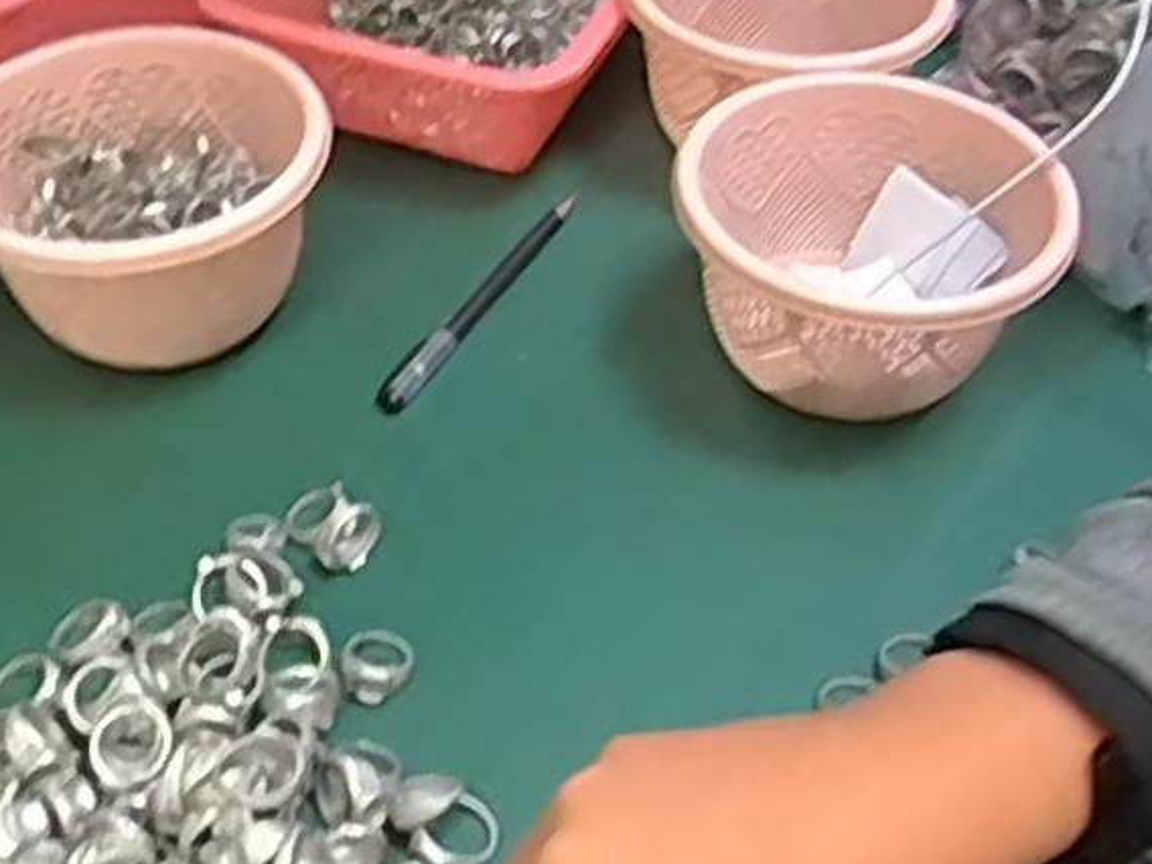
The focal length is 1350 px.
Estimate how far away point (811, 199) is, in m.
0.495
